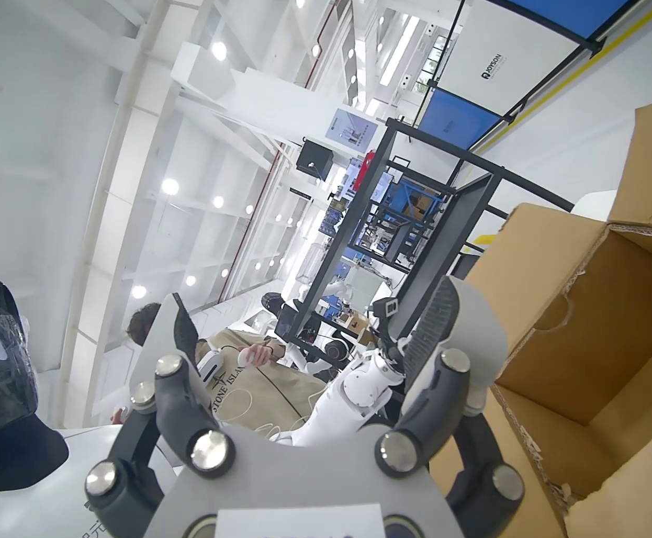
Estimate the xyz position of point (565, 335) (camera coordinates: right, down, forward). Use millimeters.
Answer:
(293, 82, 303)

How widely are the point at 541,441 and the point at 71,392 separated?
21.461 ft

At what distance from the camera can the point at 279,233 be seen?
20.495 feet

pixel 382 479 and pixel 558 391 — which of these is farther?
pixel 558 391

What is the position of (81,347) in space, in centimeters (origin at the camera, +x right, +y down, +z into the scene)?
(-430.6, 140.3, 415.5)

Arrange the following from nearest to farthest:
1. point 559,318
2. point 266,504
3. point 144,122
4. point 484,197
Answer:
1. point 266,504
2. point 559,318
3. point 484,197
4. point 144,122

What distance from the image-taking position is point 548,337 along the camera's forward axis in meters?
0.308

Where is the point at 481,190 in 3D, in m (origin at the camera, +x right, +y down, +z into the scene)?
(0.471, -0.235, 0.764)

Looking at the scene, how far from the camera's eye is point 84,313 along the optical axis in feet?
13.993

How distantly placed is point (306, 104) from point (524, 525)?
4458mm

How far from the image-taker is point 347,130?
3.645 meters

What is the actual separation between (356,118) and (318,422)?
12.918 ft

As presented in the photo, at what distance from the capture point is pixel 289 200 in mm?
6124

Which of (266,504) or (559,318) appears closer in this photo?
(266,504)

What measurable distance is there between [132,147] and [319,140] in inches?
131.35

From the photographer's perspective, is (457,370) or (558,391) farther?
(558,391)

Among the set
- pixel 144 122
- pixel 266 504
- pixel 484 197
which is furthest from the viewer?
pixel 144 122

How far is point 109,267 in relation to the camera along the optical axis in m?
4.179

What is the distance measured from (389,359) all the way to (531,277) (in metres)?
0.276

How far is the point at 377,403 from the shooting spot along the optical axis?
1.672ft

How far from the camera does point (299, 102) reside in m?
3.746

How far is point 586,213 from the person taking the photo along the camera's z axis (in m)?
0.505

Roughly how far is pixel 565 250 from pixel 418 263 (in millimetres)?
767
